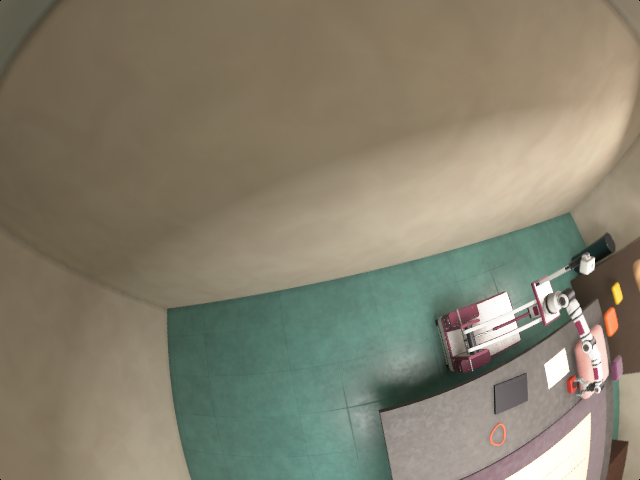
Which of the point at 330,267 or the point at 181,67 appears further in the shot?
the point at 330,267

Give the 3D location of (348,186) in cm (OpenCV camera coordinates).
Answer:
(13.4, -25.2, 110.9)

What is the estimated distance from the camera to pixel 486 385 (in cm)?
110.6

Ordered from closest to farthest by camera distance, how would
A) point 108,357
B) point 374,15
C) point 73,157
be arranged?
point 374,15 < point 73,157 < point 108,357

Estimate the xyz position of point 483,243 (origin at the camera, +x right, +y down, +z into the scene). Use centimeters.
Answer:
(184.2, 3.9, 227.9)

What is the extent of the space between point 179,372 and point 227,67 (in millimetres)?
2789

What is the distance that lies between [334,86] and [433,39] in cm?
36.2

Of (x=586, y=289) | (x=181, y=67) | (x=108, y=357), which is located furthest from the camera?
(x=586, y=289)

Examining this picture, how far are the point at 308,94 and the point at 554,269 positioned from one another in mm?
3346

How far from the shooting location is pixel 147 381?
1.671 metres

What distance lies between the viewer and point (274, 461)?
1577 millimetres

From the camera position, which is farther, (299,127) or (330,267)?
(330,267)

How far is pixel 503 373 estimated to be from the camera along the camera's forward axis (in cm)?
111.1

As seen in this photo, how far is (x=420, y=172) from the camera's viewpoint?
1.093m

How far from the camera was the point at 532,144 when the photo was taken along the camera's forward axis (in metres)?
0.949

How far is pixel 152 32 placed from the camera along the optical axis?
1.118ft

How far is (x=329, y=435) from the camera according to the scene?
1.675 meters

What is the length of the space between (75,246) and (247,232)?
4.054 ft

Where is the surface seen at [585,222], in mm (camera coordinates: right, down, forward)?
(3858, -254, 1937)

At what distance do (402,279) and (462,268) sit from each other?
2.252 feet

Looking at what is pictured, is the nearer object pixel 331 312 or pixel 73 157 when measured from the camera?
pixel 73 157

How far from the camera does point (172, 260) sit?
141.3cm

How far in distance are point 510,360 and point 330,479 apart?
1883mm
